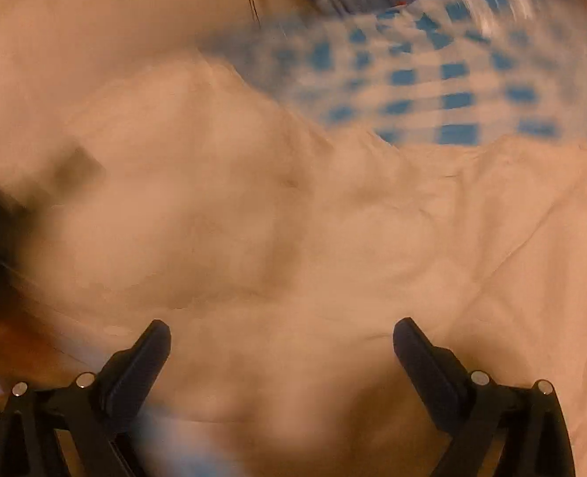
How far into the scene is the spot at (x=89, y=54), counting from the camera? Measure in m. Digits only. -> 0.626
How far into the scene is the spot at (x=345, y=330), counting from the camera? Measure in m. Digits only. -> 0.185
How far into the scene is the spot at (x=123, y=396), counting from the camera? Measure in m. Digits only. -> 0.060
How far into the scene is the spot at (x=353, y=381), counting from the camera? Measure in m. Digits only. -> 0.158
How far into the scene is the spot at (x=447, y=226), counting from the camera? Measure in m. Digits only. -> 0.200
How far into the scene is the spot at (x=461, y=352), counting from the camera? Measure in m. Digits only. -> 0.135
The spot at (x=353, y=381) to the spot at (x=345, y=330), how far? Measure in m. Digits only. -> 0.039
